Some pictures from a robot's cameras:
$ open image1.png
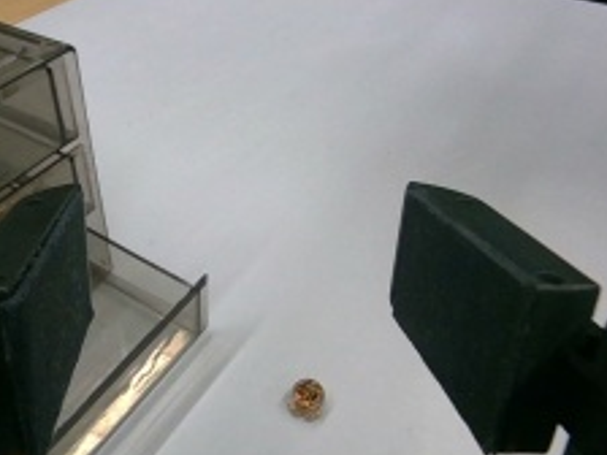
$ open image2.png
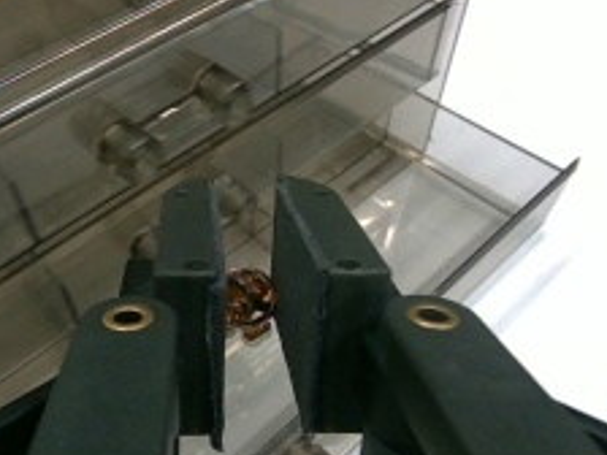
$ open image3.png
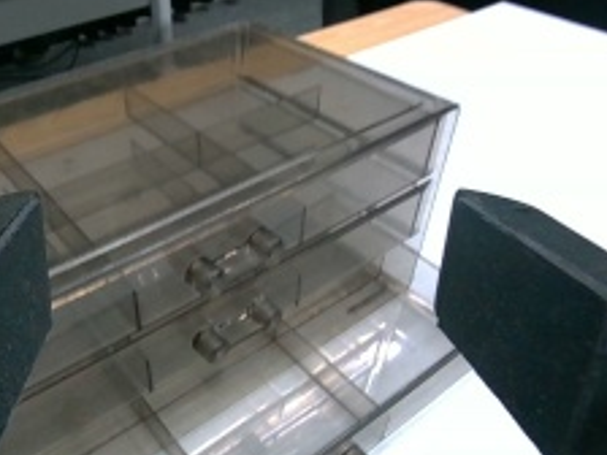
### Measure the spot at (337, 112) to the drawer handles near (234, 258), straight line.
about 11.4 centimetres

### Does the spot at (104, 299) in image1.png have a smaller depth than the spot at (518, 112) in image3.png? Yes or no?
yes

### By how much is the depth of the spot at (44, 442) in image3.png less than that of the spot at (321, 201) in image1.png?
11.2 centimetres

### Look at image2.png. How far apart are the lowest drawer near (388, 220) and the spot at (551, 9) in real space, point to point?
about 17.7 centimetres

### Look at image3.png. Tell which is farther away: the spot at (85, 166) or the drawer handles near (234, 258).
the spot at (85, 166)

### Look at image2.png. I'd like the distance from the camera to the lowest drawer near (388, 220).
about 21.9 centimetres

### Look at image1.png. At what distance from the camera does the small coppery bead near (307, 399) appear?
about 20.3 centimetres

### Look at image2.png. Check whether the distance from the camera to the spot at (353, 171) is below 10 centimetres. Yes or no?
no

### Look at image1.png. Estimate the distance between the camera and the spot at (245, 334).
about 22.6 centimetres

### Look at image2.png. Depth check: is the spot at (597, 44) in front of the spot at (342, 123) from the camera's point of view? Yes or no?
no

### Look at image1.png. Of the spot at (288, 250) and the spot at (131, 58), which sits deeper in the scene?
the spot at (131, 58)

